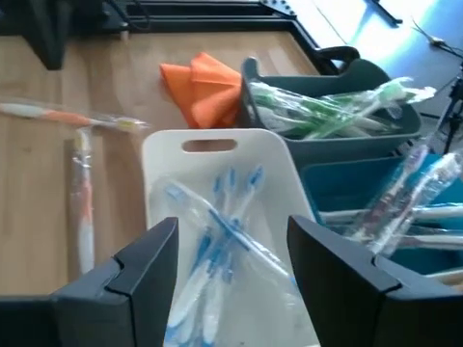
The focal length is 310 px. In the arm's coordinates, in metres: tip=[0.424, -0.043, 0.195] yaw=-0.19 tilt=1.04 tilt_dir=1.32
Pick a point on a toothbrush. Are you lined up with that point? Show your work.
Toothbrush: pixel (83, 143)
Going straight down, the gripper lands at: (200, 332)
Offset right in the image ≈ -0.138 m
Offset up in the image ≈ 0.200 m
Image right, in the arm's axes = (cos(yaw), sin(yaw)) = (cos(-0.19), sin(-0.19)) = (0.982, -0.189)
Image up, in the arm's axes = (-sin(yaw), cos(yaw)) = (0.189, 0.982)
Move = offset right · image right + offset up · image up = -0.138 · (0.982, -0.189) + 0.200 · (0.189, 0.982) = (-0.098, 0.222) m
Target = tip + move = (0.424, -0.043) + (-0.098, 0.222) = (0.326, 0.179) m
Length of the move = √((-0.098)² + 0.222²) = 0.243 m
Lined up (within 0.02 m)? 0.243 ≥ 0.02, so no
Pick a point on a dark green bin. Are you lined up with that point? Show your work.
Dark green bin: pixel (364, 76)
Going straight down, the gripper lands at: (200, 332)
Offset right in the image ≈ 0.215 m
Offset up in the image ≈ 0.313 m
Image right, in the arm's axes = (cos(yaw), sin(yaw)) = (cos(-0.19), sin(-0.19)) = (0.982, -0.189)
Image up, in the arm's axes = (-sin(yaw), cos(yaw)) = (0.189, 0.982)
Move = offset right · image right + offset up · image up = 0.215 · (0.982, -0.189) + 0.313 · (0.189, 0.982) = (0.270, 0.267) m
Target = tip + move = (0.424, -0.043) + (0.270, 0.267) = (0.694, 0.224) m
Length of the move = √(0.270² + 0.267²) = 0.380 m
Lined up (within 0.02 m)? 0.380 ≥ 0.02, so no
